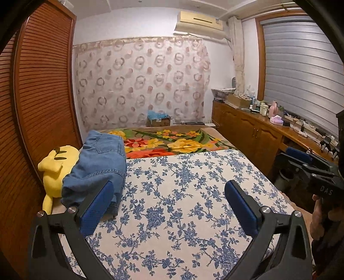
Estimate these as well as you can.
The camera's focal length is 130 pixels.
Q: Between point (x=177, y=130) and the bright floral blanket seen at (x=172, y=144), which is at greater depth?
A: Point (x=177, y=130)
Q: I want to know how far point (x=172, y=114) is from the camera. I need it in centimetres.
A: 214.7 cm
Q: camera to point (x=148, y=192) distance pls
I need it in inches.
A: 14.0 in
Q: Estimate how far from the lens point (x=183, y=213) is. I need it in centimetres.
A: 29.6 cm
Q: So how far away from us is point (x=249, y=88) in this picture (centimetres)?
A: 166.7 cm
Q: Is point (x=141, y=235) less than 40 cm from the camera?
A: Yes
